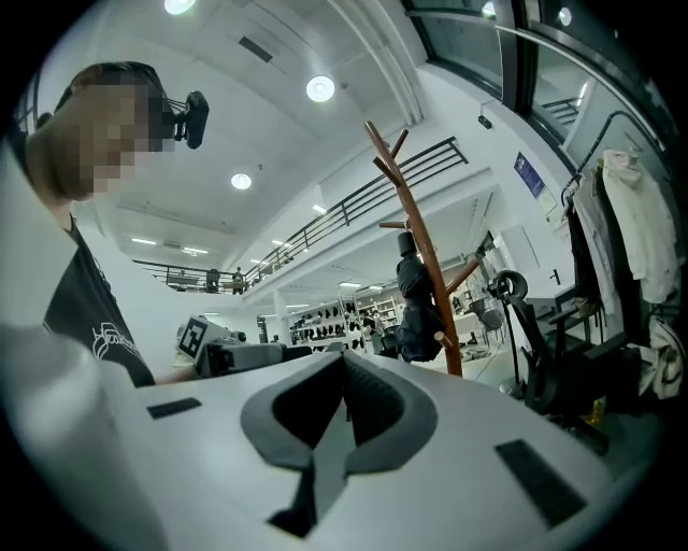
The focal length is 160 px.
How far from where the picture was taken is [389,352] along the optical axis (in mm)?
2514

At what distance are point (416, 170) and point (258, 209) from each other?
5090 mm

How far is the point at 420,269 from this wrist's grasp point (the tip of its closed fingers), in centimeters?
28.1

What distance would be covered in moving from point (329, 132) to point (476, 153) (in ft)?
11.54

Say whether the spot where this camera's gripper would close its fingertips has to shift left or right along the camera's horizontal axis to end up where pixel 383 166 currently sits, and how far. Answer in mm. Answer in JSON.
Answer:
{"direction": "right", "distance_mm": 100}

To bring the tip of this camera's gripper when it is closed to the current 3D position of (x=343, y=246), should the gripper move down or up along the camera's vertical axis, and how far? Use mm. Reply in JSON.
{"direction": "up", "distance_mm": 564}

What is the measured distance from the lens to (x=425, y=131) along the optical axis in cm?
252.6

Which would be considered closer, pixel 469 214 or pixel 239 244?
pixel 469 214

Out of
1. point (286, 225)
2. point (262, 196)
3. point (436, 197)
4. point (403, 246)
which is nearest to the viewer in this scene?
point (403, 246)

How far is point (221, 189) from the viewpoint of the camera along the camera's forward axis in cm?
409.1

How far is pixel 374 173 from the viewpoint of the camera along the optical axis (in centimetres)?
313.0

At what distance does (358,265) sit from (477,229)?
3.19 meters

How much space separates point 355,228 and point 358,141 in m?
2.52

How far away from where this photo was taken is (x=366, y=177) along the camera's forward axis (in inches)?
127.94

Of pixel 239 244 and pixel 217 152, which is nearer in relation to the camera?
pixel 217 152

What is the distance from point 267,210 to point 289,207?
1.04 m

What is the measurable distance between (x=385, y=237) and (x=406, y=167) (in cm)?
147.4

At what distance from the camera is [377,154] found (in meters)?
3.16

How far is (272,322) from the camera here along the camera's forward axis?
762.2 cm

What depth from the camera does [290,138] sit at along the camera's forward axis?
3410 millimetres

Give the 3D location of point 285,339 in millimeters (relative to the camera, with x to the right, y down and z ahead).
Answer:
(-1529, 1743, 3958)

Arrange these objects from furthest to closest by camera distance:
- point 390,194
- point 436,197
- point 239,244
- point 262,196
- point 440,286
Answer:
1. point 239,244
2. point 262,196
3. point 390,194
4. point 436,197
5. point 440,286

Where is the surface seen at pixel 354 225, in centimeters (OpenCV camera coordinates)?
(19.7, -89.5, 297.9)

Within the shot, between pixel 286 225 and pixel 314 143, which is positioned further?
pixel 286 225

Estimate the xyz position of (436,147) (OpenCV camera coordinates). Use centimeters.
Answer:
(173.6, -233.0, 233.7)

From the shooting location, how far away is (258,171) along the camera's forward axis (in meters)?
3.98

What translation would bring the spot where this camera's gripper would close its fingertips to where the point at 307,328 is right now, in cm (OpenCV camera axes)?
(-86.9, 131.3, 371.6)
